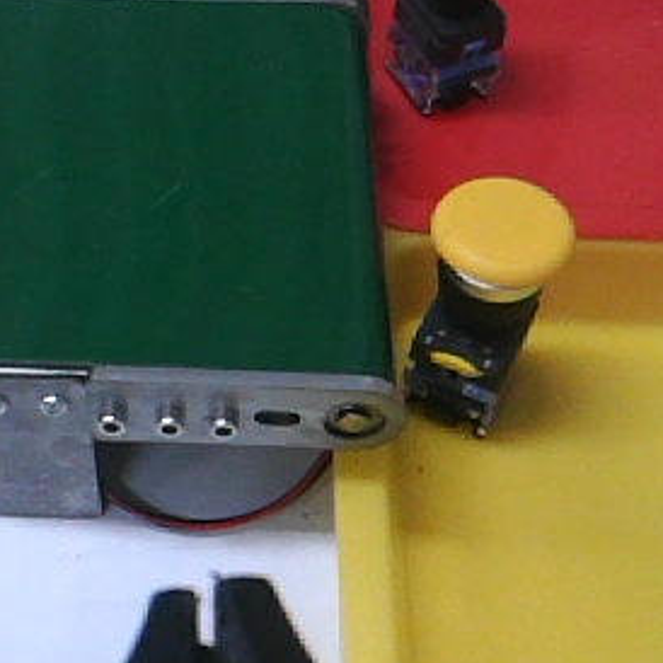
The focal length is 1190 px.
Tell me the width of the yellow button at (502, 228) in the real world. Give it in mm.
Roughly 36 mm.

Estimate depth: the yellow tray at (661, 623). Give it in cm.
Roughly 33.3 cm.

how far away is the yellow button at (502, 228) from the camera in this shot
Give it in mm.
Roughly 318 mm.

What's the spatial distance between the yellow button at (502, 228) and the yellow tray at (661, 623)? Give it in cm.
Roughly 11.9 cm.

